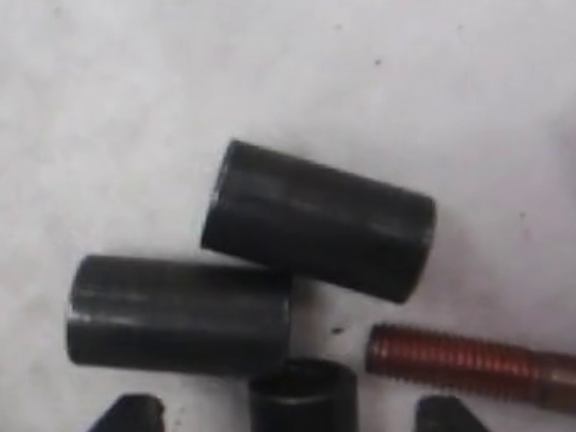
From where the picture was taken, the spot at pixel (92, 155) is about 138 millimeters away.
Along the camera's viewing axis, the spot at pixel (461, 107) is 138 millimeters out.
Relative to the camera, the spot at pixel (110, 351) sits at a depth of 127 millimeters.
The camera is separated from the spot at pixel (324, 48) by 136 millimeters.
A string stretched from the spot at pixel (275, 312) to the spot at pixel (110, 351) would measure 26 millimeters.
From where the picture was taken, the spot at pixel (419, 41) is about 136 millimeters away.
